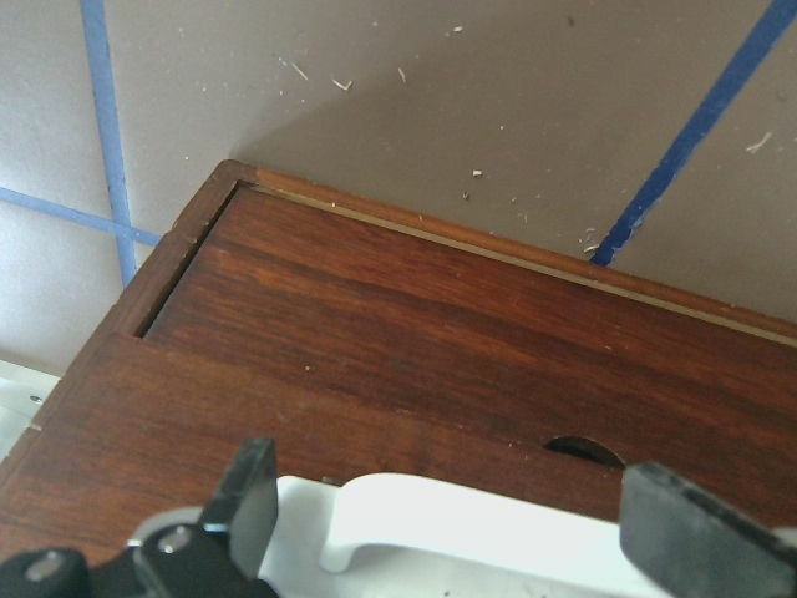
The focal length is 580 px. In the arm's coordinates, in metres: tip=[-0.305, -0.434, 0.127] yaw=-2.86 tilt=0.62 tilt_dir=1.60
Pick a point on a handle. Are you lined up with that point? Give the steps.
Handle: at (436, 525)
Spot straight below the gripper: (491, 170)
Gap right in the picture ≈ -0.001 m
Gap up in the picture ≈ -0.027 m
Picture right, in the arm's axes = (cos(yaw), sin(yaw)) = (cos(-2.86), sin(-2.86)) = (-0.961, -0.278)
Picture up, in the arm's axes = (-sin(yaw), cos(yaw)) = (0.278, -0.961)
Move = gap right * picture right + gap up * picture up = -0.001 * (-0.961, -0.278) + (-0.027) * (0.278, -0.961) = (-0.007, 0.026) m
New position = tip + move = (-0.305, -0.434) + (-0.007, 0.026) = (-0.312, -0.408) m
Length of the move = sqrt((-0.007)^2 + 0.026^2) = 0.027 m
Lined up (within 0.02 m)? 0.027 >= 0.02, so no
